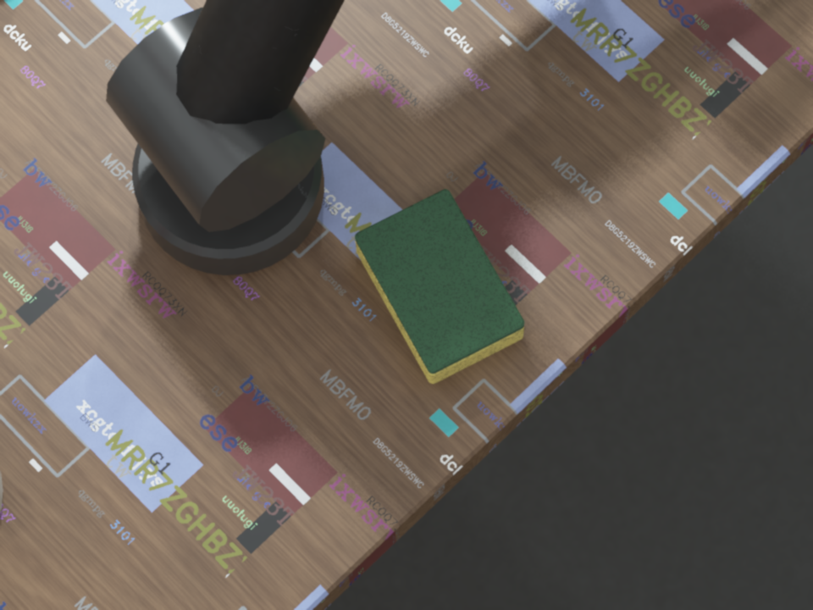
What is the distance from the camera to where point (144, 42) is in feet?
3.972

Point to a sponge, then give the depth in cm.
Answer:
[439,285], 128.5 cm

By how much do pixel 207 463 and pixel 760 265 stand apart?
0.857 metres

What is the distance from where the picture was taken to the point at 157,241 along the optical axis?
1316mm

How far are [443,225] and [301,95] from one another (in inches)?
4.87

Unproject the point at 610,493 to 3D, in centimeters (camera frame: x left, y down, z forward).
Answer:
(-16.9, 15.7, 196.0)

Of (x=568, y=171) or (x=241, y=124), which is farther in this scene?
(x=568, y=171)

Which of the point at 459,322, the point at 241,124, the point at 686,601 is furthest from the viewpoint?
the point at 686,601

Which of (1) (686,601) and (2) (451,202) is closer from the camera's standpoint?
(2) (451,202)

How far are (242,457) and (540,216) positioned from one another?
0.706 feet

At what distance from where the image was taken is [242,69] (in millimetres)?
1161

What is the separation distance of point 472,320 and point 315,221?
11.0 cm

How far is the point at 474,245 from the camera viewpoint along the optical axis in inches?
50.87

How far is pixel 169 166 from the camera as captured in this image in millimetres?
1211

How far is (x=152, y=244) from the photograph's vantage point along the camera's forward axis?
1322 millimetres

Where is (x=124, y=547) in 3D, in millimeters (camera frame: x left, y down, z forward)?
(152, 130, 1267)

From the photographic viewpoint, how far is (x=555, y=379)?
1.299 m

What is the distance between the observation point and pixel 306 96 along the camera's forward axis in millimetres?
1350
